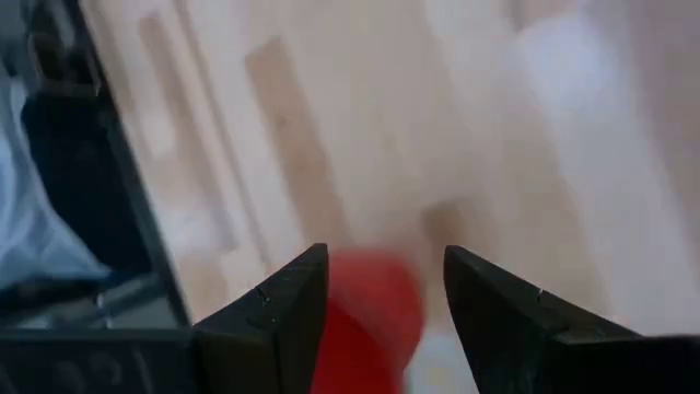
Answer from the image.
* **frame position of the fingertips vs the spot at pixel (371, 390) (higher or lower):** Higher.
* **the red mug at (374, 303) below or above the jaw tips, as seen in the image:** Below.
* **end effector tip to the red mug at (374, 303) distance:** 3.2 inches.
